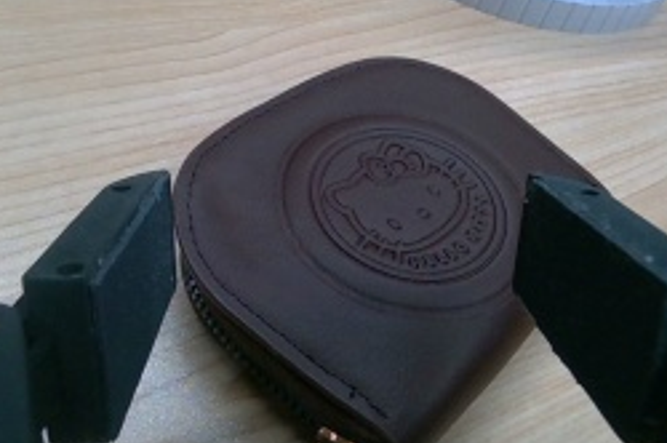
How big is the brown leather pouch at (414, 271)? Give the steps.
Actual size ≈ 8.6 cm
Opposite edges: (240, 115), (509, 356)
Size in the image = √((509 - 240)² + (356 - 115)²) = 361 px
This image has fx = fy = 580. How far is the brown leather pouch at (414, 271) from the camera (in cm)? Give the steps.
Depth = focal length × actual size / size in the image = 580 × 8.6 / 361 = 13.8 cm
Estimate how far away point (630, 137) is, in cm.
22.3
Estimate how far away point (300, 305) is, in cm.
12.1
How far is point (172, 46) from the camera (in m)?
0.21
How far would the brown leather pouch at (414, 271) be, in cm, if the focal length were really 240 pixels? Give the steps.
Depth = focal length × actual size / size in the image = 240 × 8.6 / 361 = 5.7 cm
